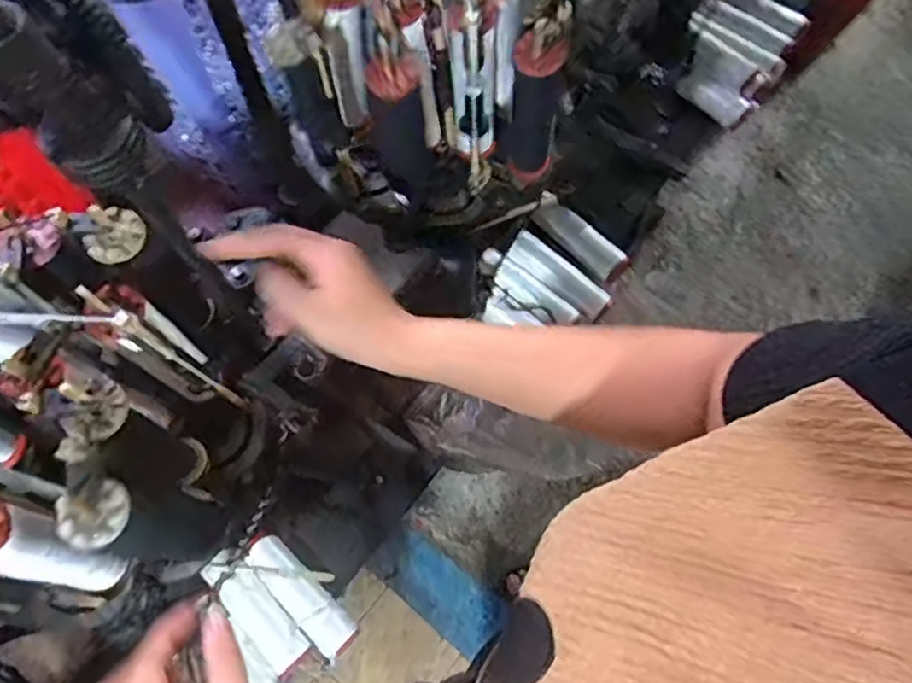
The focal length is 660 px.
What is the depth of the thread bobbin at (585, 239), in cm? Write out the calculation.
Edges: (537, 209), (619, 275)
Actual span ≈ 13.6 cm
Apparent span = √((619 − 537)² + (275 − 209)²) = 105 px
Distance from the camera = focal length × actual span ÷ apparent span = 660 × 13.6 ÷ 105 = 85.5 cm
